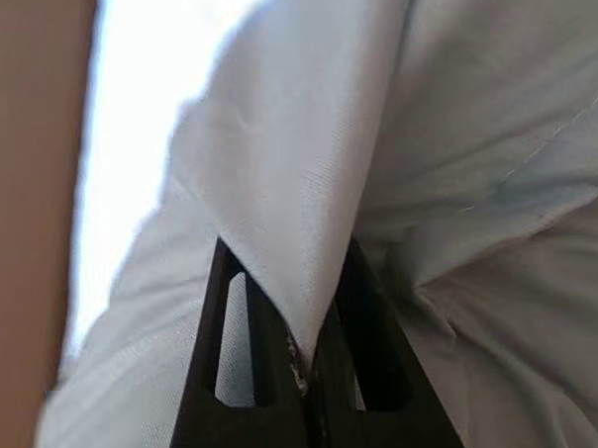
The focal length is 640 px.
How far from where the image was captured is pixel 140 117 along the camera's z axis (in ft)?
1.984

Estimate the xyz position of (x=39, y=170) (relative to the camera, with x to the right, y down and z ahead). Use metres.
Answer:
(-0.619, -0.127, 1.472)

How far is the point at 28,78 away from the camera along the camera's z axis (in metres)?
1.467

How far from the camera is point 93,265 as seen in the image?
63.2 cm

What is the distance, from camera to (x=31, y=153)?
1.460 meters

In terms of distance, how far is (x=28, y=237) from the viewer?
1432mm

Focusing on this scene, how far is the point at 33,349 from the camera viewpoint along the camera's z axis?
1.418m

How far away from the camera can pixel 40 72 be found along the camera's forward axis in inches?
58.83

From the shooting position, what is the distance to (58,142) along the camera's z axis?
5.009 ft

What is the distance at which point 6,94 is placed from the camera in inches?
55.82
